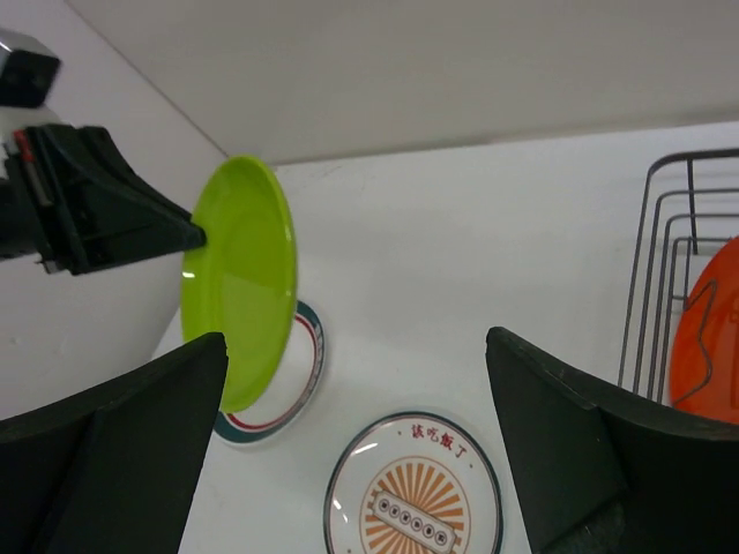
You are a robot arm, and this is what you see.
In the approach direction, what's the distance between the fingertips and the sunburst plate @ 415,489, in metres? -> 0.043 metres
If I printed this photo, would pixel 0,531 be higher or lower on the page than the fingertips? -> lower
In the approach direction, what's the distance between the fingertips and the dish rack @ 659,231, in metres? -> 0.242 metres
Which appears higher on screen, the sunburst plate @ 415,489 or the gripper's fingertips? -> the gripper's fingertips
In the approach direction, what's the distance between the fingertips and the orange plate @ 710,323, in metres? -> 0.102 metres
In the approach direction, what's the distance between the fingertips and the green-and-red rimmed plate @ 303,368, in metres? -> 0.201 metres
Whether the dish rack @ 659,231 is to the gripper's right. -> yes
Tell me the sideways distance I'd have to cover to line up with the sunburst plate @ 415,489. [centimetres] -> right by 4.6 centimetres
